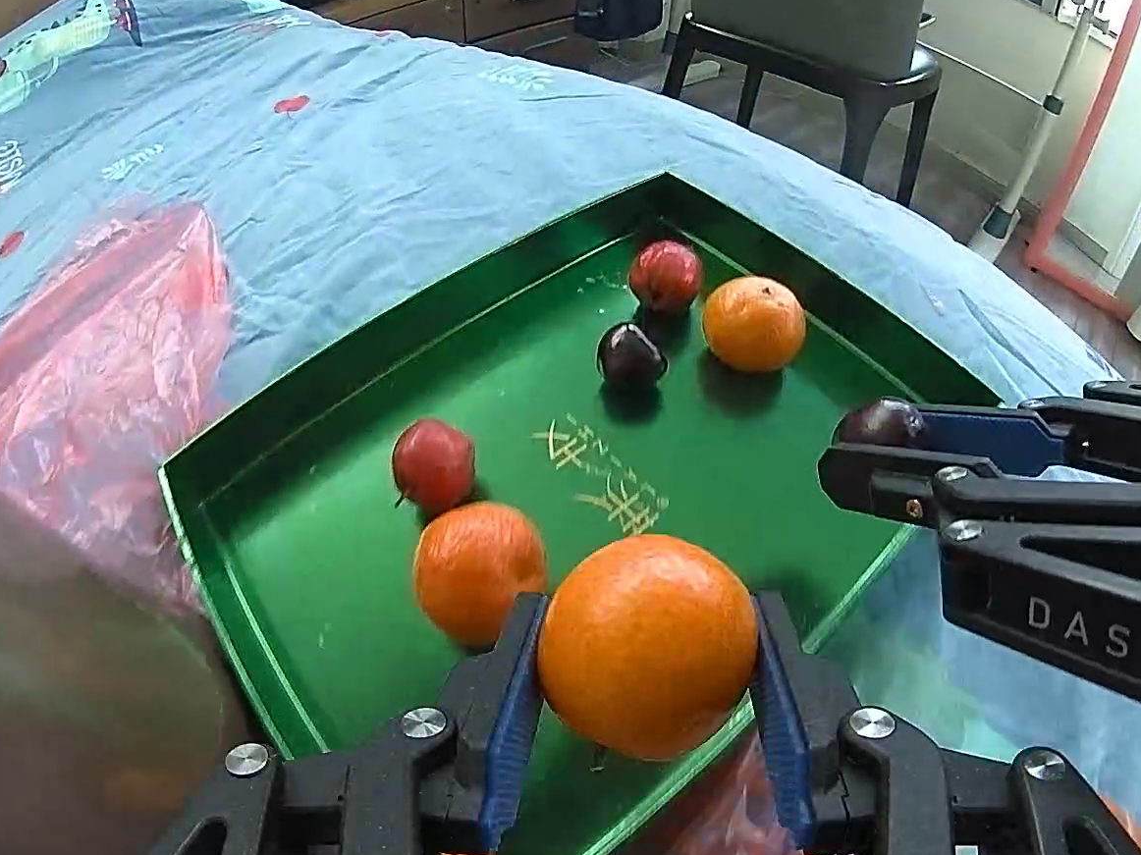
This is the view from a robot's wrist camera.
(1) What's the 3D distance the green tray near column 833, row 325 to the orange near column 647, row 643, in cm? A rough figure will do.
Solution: About 24 centimetres.
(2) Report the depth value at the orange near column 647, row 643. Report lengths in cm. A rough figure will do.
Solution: About 9 centimetres.
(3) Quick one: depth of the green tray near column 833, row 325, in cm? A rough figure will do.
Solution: About 29 centimetres.
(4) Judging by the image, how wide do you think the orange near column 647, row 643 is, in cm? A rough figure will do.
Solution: About 4 centimetres.
